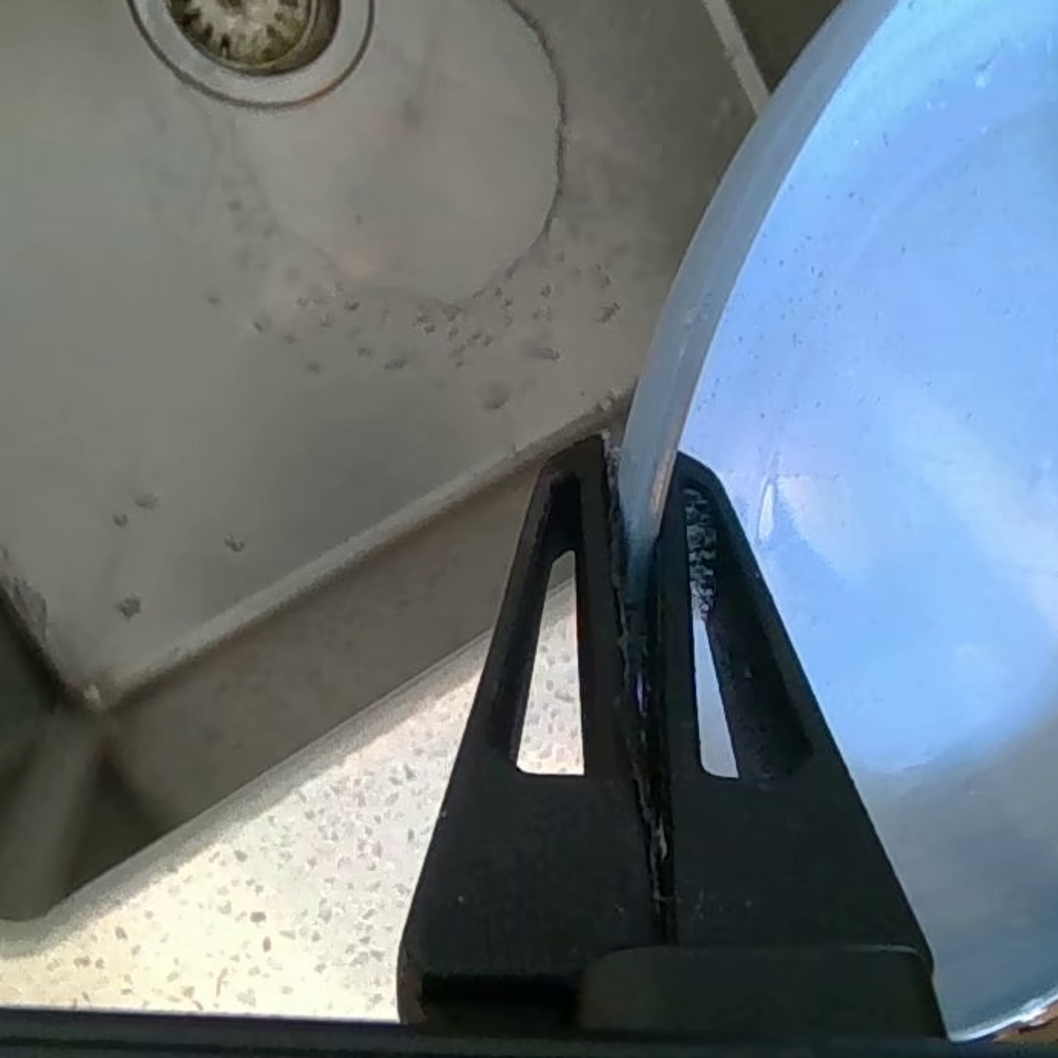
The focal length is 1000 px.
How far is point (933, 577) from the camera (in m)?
0.190
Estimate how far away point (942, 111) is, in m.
0.144
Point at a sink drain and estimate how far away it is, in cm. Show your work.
Pixel: (252, 17)
Edges: (141, 29), (370, 29)
Apparent size = 370 - 141 = 229 px
Physical size ≈ 11.1 cm
Depth = focal length × physical size / apparent size = 1000 × 11.1 / 229 = 48.5 cm
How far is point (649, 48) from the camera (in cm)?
55.9
